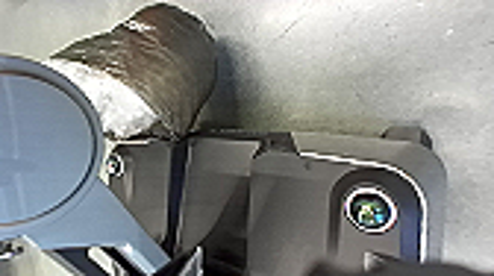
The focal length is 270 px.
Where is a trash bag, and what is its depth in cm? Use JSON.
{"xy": [142, 69], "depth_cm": 48.7}
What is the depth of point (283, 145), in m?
0.42
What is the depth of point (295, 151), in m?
0.38
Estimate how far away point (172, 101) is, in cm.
51.0
